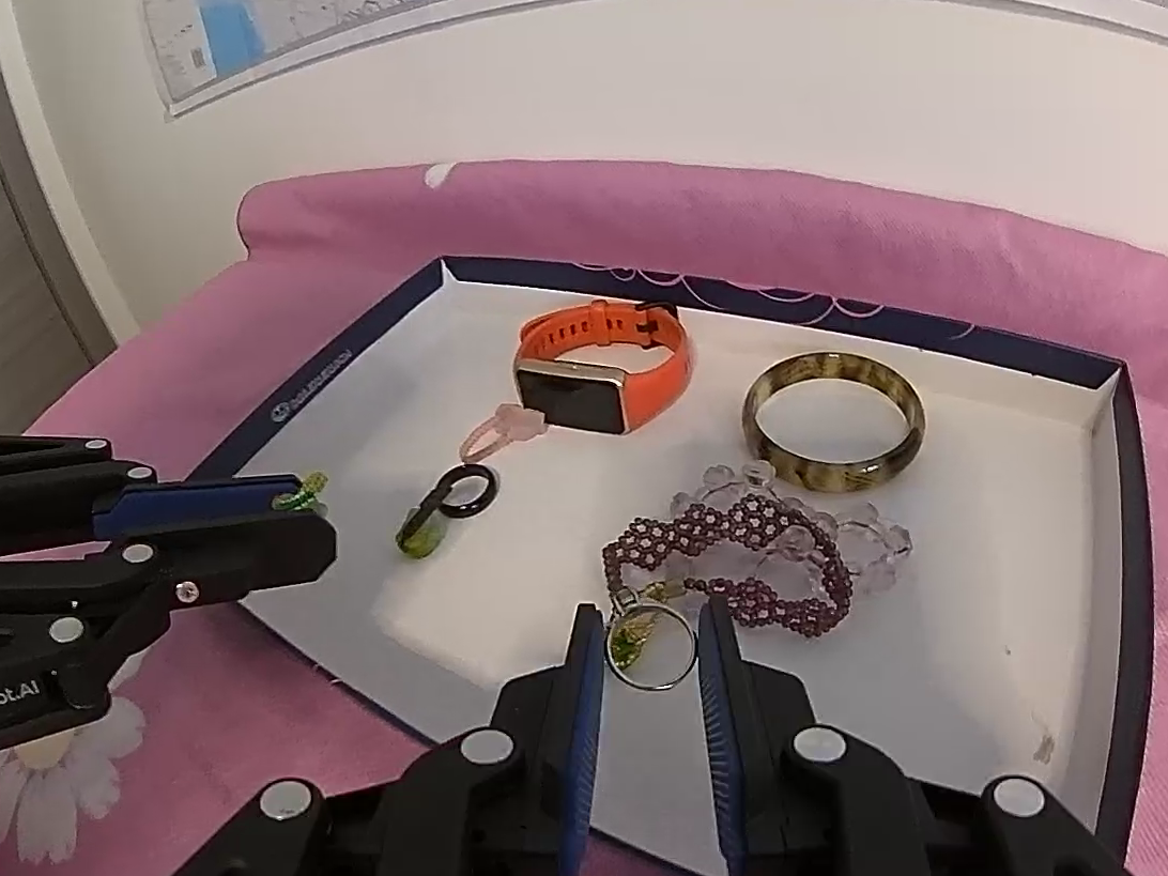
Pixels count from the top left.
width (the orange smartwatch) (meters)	0.06
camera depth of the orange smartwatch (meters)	0.22
